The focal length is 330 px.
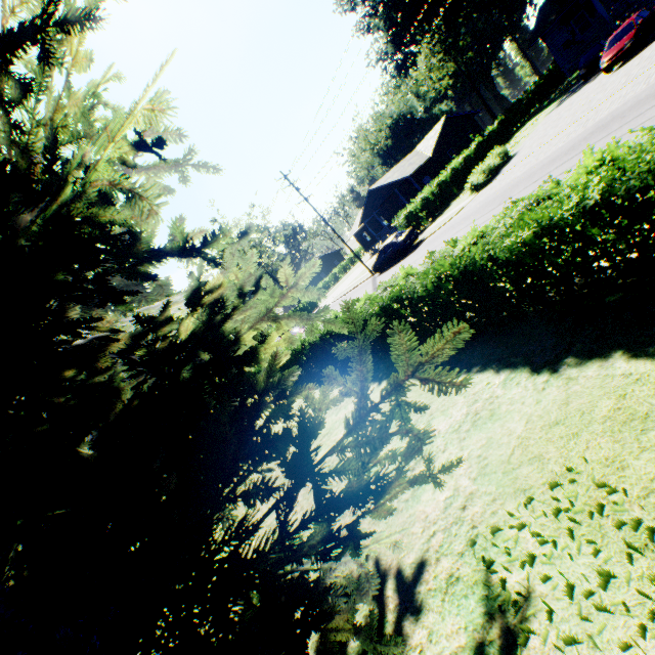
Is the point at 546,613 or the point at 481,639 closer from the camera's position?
the point at 546,613

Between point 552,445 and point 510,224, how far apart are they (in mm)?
3132

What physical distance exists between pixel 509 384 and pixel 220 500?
449 centimetres

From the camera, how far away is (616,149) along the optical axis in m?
4.03

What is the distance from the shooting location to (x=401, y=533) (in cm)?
426

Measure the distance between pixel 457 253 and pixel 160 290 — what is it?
15.9ft

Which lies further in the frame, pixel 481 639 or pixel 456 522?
pixel 456 522

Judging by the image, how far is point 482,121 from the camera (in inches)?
3127

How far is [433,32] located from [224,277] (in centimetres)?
6674

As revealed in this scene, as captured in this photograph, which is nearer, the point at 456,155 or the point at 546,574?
the point at 546,574

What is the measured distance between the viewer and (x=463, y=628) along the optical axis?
2920 millimetres

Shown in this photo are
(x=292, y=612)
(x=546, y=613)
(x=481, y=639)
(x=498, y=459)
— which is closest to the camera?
(x=292, y=612)

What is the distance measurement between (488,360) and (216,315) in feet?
15.3

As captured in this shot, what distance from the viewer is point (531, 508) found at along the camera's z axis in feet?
10.8

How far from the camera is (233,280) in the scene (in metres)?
4.36

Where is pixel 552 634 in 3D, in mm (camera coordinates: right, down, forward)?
(1691, 2307, 2465)

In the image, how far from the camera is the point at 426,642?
3.06m

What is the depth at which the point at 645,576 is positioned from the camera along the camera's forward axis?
2.28 meters

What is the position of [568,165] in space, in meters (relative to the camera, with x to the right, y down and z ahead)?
(8.45, -5.68, 11.48)

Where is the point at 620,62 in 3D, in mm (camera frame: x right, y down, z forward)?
(18060, -16295, 20172)

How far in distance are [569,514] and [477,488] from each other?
1.06 metres

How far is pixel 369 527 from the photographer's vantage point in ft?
15.7

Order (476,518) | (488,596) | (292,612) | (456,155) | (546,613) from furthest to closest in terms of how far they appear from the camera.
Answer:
(456,155)
(476,518)
(488,596)
(546,613)
(292,612)
